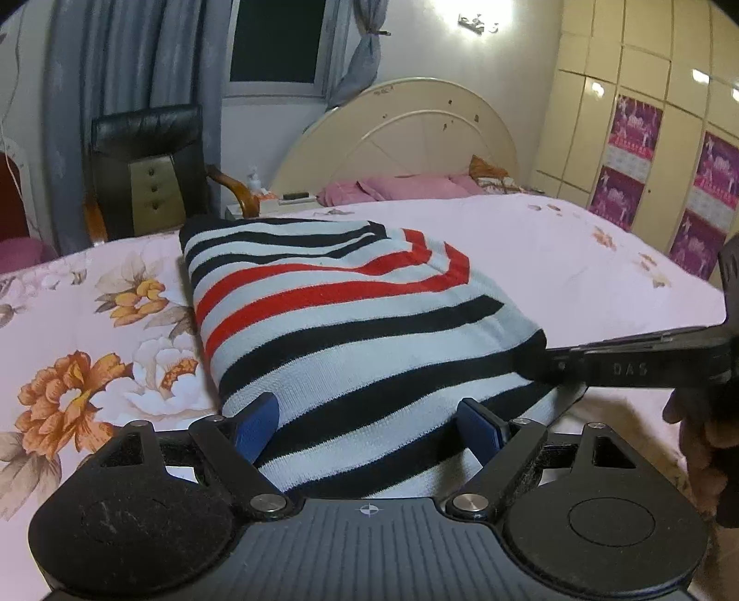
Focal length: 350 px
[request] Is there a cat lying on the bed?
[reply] No, there is no cat on the bed.
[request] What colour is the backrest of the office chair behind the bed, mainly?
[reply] The backrest is mainly black.
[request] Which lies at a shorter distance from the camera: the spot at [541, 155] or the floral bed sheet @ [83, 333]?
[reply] The floral bed sheet @ [83, 333]
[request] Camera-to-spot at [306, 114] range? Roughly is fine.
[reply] 5 feet
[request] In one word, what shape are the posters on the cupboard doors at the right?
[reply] Rectangular
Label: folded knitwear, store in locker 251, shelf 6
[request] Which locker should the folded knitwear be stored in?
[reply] Locker 251
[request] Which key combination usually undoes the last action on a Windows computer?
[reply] Ctrl + Z
